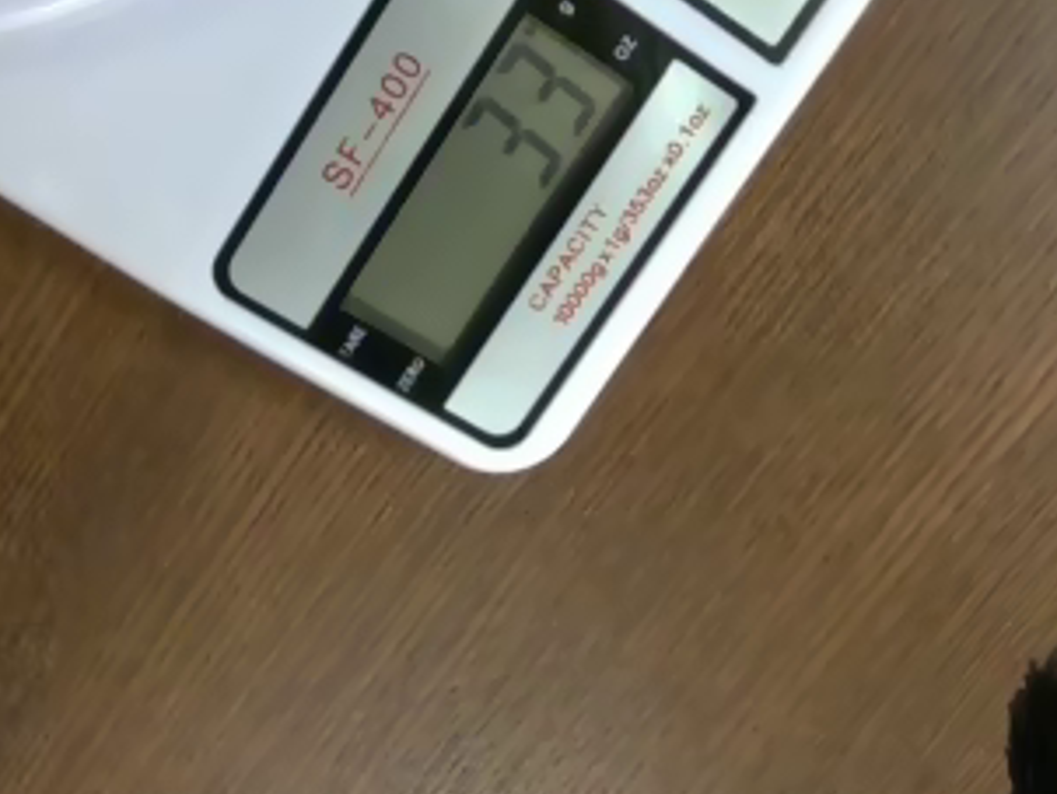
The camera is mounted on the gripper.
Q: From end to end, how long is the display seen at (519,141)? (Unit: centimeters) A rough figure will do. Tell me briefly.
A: Around 5 centimetres long.
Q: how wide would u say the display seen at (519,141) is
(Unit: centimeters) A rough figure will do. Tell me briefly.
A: Roughly 2 centimetres.
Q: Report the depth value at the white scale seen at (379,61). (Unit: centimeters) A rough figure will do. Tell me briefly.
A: 17 centimetres, roughly.
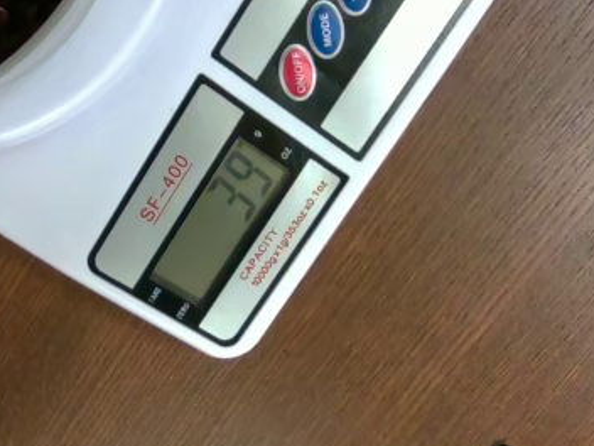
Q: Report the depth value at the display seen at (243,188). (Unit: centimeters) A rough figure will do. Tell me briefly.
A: 17 centimetres, roughly.
